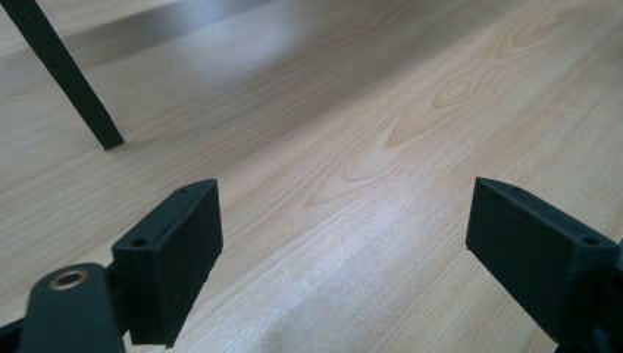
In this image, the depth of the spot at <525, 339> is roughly 0.163 metres.
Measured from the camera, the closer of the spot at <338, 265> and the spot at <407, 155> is the spot at <338, 265>.
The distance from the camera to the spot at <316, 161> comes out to 0.236 metres.
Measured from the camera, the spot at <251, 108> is 0.272 metres away.
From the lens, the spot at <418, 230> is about 0.201 metres away.
